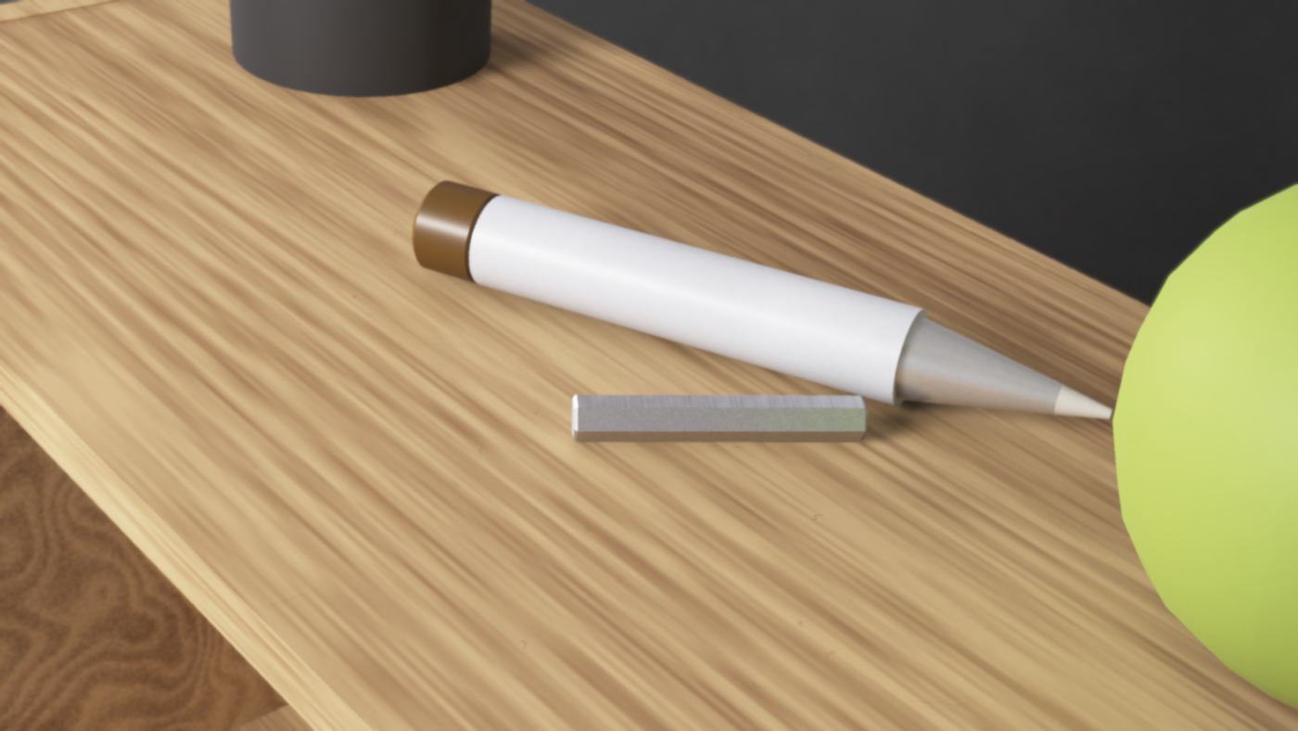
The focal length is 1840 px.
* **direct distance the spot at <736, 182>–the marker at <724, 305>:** 8 cm.
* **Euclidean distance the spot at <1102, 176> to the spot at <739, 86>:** 19 cm.
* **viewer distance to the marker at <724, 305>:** 31 cm.
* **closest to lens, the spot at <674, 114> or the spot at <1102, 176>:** The spot at <674, 114>.
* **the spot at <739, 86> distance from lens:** 94 cm.
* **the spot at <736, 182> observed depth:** 38 cm.
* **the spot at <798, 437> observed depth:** 29 cm.
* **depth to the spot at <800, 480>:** 29 cm.
